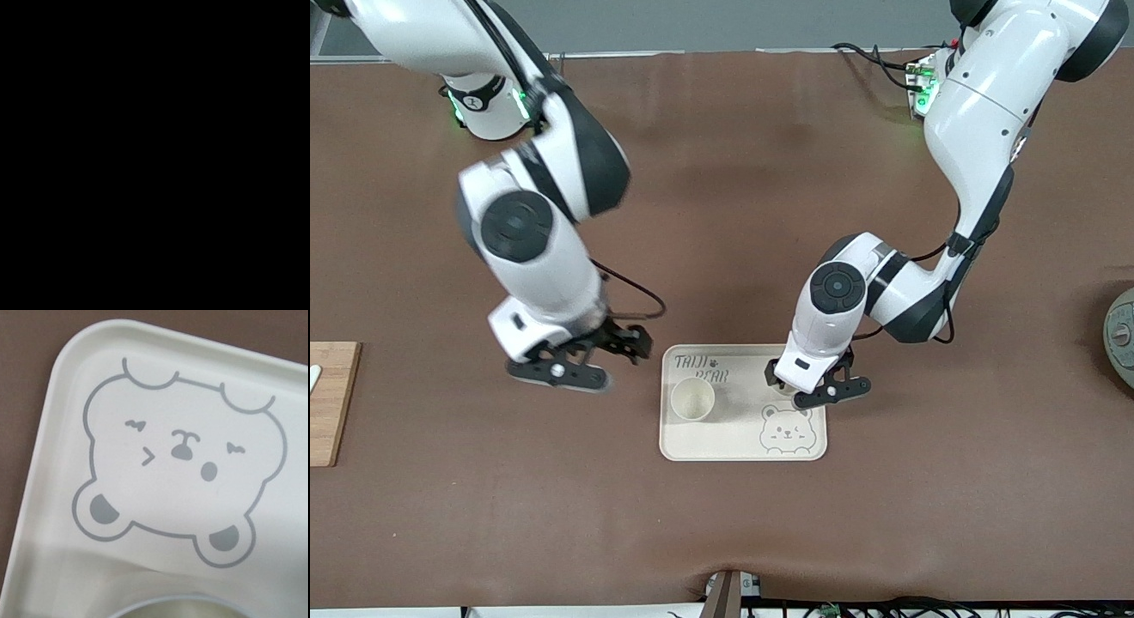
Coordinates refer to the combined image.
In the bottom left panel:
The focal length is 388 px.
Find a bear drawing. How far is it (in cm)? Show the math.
Location: (179, 470)
Edges: (89, 444), (264, 487)
Apparent size = √((264 − 89)² + (487 − 444)²) = 180 px
True size ≈ 9.1 cm
Distance from the camera = focal length × true size ÷ apparent size = 388 × 9.1 ÷ 180 = 19.6 cm
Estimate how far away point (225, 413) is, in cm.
19.2
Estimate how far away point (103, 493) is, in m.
0.193
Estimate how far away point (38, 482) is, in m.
0.186
